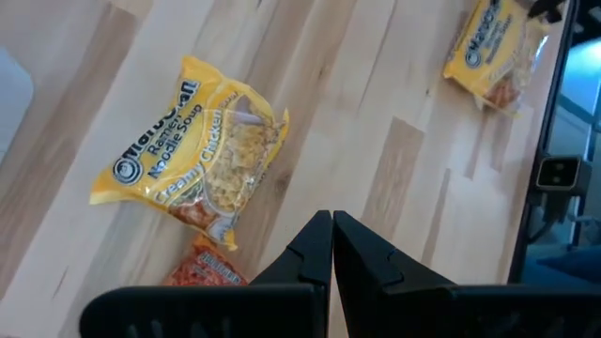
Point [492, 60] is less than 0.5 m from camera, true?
Yes

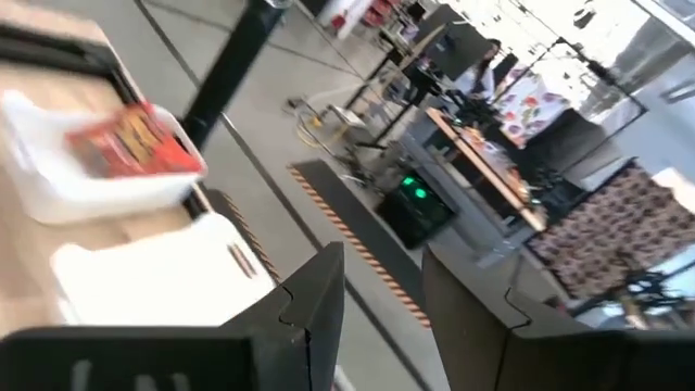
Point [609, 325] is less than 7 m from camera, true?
Yes

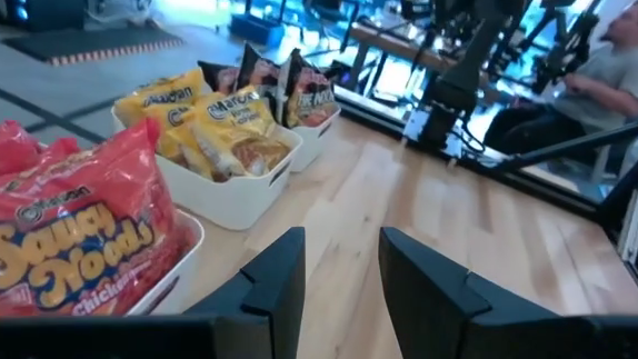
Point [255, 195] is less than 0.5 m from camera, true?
Yes

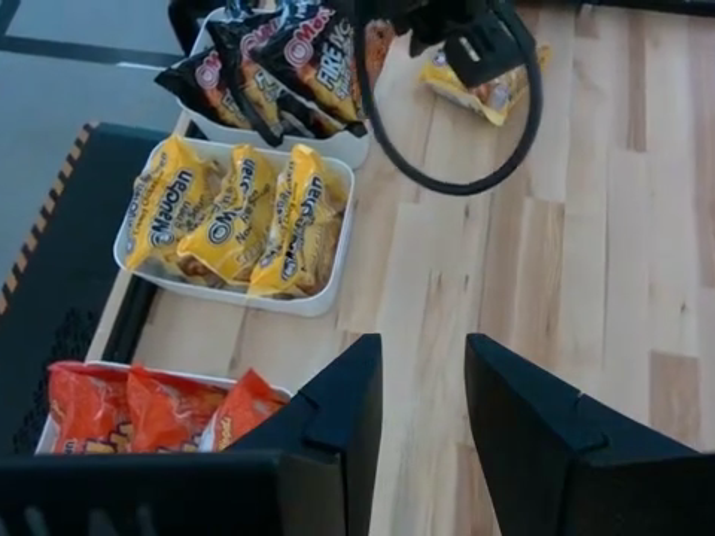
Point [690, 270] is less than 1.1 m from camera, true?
Yes

